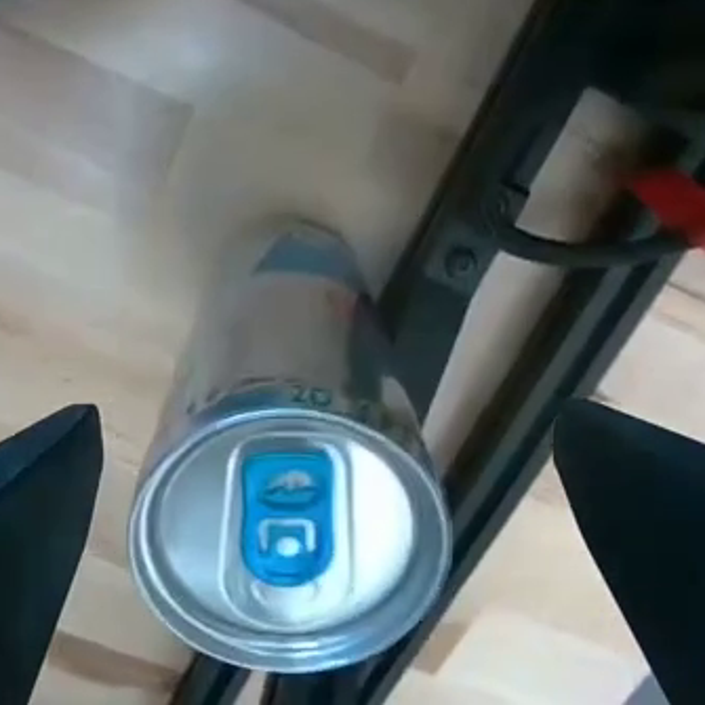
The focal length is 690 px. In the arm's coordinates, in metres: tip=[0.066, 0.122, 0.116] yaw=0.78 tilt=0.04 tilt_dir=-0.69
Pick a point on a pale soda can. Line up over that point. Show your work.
Pale soda can: at (289, 499)
Going straight down, the gripper lands at: (345, 437)
Error right in the picture ≈ -0.009 m
Error up in the picture ≈ -0.008 m
Picture right, in the arm's axes = (cos(yaw), sin(yaw)) = (cos(0.78), sin(0.78)) = (0.711, 0.703)
Picture up, in the arm's axes = (-sin(yaw), cos(yaw)) = (-0.703, 0.711)
Move = error right * picture right + error up * picture up = -0.009 * (0.711, 0.703) + (-0.008) * (-0.703, 0.711) = (-0.001, -0.012) m
Target = tip + move = (0.066, 0.122) + (-0.001, -0.012) = (0.065, 0.110) m
Length of the move = sqrt((-0.001)^2 + (-0.012)^2) = 0.012 m
Lined up before the move (within 0.02 m)? 0.012 < 0.02, so yes
